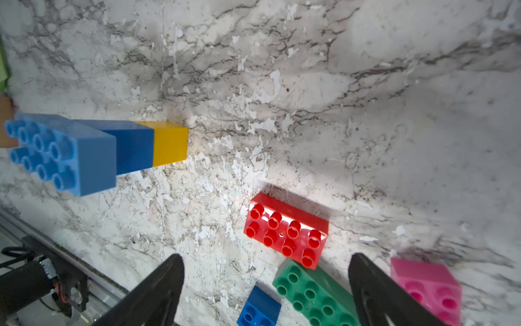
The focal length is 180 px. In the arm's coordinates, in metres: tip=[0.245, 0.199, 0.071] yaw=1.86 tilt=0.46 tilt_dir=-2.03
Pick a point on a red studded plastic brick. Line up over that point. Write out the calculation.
Red studded plastic brick: pixel (292, 231)
Spot straight below the gripper: (285, 221)
Error right in the picture ≈ 0.007 m
Error up in the picture ≈ -0.006 m
Picture right, in the arm's axes = (cos(yaw), sin(yaw)) = (cos(1.86), sin(1.86)) = (-0.285, 0.958)
Picture up, in the arm's axes = (-sin(yaw), cos(yaw)) = (-0.958, -0.285)
Move = error right · picture right + error up · picture up = 0.007 · (-0.285, 0.958) + (-0.006) · (-0.958, -0.285) = (0.004, 0.008) m
New position = tip + move = (0.245, 0.199) + (0.004, 0.008) = (0.249, 0.207) m
Length of the move = √(0.004² + 0.008²) = 0.009 m
Lined up already (within 0.02 m)? 0.009 < 0.02, so yes
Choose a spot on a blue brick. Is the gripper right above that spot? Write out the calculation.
Blue brick: pixel (66, 151)
Spot straight below the gripper: (285, 221)
Error right in the picture ≈ -0.100 m
Error up in the picture ≈ 0.055 m
Picture right, in the arm's axes = (cos(yaw), sin(yaw)) = (cos(1.86), sin(1.86)) = (-0.285, 0.958)
Picture up, in the arm's axes = (-sin(yaw), cos(yaw)) = (-0.958, -0.285)
Move = error right · picture right + error up · picture up = -0.100 · (-0.285, 0.958) + 0.055 · (-0.958, -0.285) = (-0.024, -0.111) m
New position = tip + move = (0.245, 0.199) + (-0.024, -0.111) = (0.221, 0.088) m
Length of the move = √((-0.024)² + (-0.111)²) = 0.114 m
Lined up (within 0.02 m)? 0.114 ≥ 0.02, so no
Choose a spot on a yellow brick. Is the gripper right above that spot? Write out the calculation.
Yellow brick: pixel (171, 135)
Spot straight below the gripper: (285, 221)
Error right in the picture ≈ -0.108 m
Error up in the picture ≈ 0.061 m
Picture right, in the arm's axes = (cos(yaw), sin(yaw)) = (cos(1.86), sin(1.86)) = (-0.285, 0.958)
Picture up, in the arm's axes = (-sin(yaw), cos(yaw)) = (-0.958, -0.285)
Move = error right · picture right + error up · picture up = -0.108 · (-0.285, 0.958) + 0.061 · (-0.958, -0.285) = (-0.028, -0.121) m
New position = tip + move = (0.245, 0.199) + (-0.028, -0.121) = (0.217, 0.078) m
Length of the move = √((-0.028)² + (-0.121)²) = 0.124 m
Lined up (within 0.02 m)? 0.124 ≥ 0.02, so no
